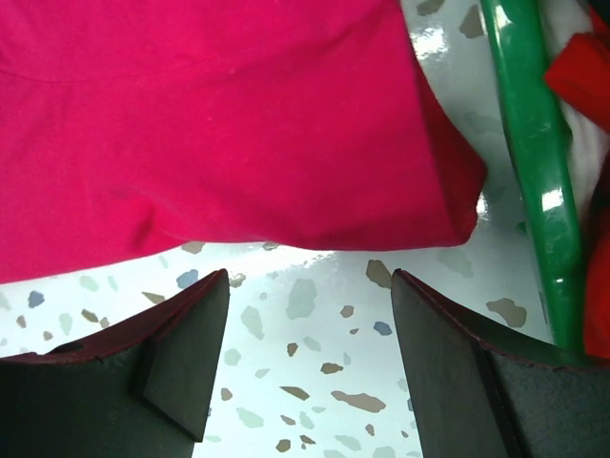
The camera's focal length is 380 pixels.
Prompt: gripper has to go left to reach the red cloth near (164,123)? Yes or no?
Response: yes

Prompt: Would the hand remain short of the red cloth near (164,123) following a 150 mm forward move along its axis? Yes or no?
Response: no

Prompt: The green tray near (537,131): left or right of the hand?
Response: right

